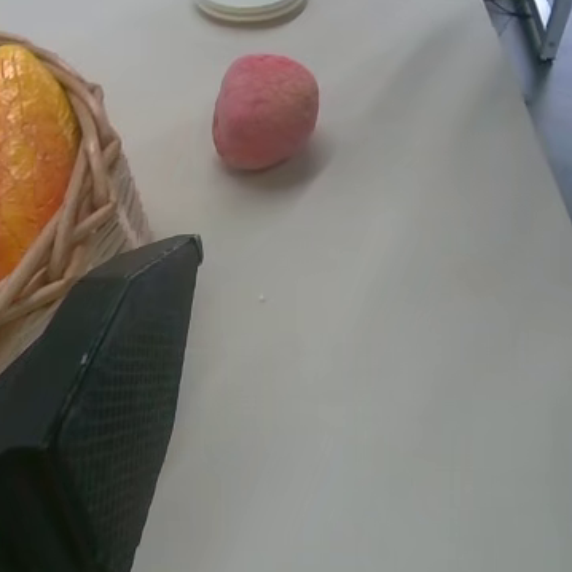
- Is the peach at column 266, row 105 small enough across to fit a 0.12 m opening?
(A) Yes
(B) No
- A
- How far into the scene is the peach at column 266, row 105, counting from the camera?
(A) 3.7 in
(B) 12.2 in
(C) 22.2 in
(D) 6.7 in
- B
